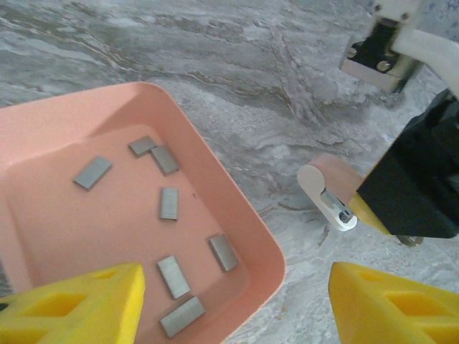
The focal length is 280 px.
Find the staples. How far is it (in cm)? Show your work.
Position in the image: (170, 203)
Endpoints: (168, 219), (169, 187)
Apparent size = sqrt((169 - 168)^2 + (219 - 187)^2) = 32 px
True size: about 2.5 cm
Distance = focal length * true size / apparent size = 280 * 2.5 / 32 = 21.9 cm
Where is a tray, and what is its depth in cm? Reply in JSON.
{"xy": [240, 216], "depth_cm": 19.8}
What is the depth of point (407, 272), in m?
0.262
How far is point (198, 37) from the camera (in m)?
0.347
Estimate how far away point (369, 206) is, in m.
0.181
